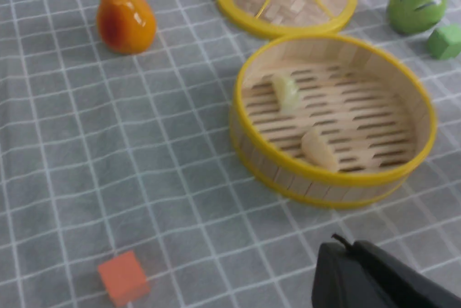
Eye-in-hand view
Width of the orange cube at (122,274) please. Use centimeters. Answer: 3.6
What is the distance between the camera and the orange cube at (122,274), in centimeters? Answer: 38.0
